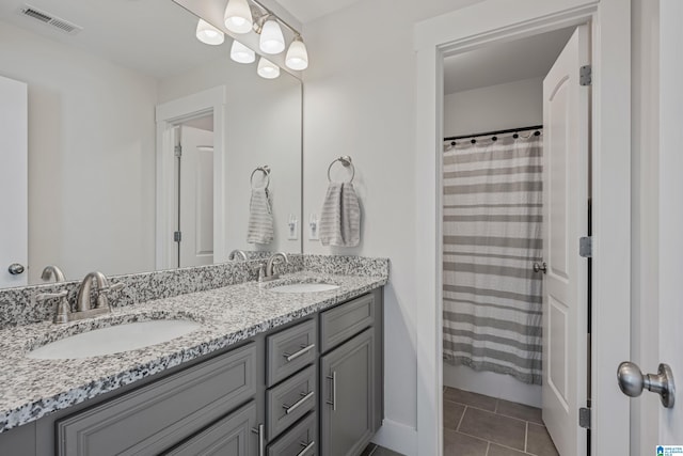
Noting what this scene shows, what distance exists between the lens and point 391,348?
1802 millimetres

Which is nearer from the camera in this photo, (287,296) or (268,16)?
(287,296)

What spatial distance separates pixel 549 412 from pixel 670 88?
1.98 metres

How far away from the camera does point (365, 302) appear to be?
63.8 inches

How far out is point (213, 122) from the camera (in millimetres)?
1668

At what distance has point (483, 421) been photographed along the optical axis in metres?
2.07

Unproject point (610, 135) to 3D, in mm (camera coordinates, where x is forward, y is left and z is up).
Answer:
(1305, -1020, 351)

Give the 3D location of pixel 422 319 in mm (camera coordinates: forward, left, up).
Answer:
(1690, -395, -450)

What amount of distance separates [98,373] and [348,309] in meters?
0.96

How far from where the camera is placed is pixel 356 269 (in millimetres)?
1894

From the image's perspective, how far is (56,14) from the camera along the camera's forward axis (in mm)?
1108

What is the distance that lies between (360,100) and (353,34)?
0.38m

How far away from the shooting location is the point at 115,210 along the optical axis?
127 cm

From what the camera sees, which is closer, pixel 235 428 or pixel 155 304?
pixel 235 428

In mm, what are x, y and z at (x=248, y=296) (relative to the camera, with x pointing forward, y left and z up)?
(1391, 377, -276)

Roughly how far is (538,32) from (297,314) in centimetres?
156

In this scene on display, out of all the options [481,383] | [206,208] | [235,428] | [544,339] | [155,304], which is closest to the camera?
[235,428]

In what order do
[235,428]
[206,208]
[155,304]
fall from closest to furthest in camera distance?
[235,428]
[155,304]
[206,208]

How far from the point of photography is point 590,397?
1505mm

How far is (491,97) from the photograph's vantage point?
8.72 ft

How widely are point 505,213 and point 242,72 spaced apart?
6.17 feet

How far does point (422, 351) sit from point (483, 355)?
970 millimetres
